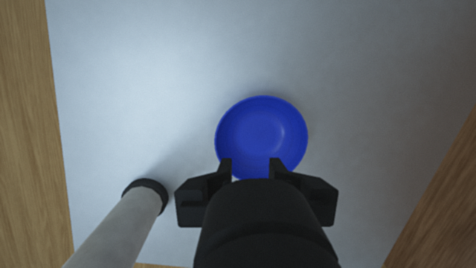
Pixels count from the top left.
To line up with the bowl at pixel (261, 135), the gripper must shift right.
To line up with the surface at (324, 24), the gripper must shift right.
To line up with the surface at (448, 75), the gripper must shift right.
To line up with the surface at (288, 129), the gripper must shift right.
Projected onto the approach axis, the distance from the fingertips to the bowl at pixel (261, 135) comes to 18.8 cm.
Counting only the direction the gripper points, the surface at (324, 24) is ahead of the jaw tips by 18.7 cm.
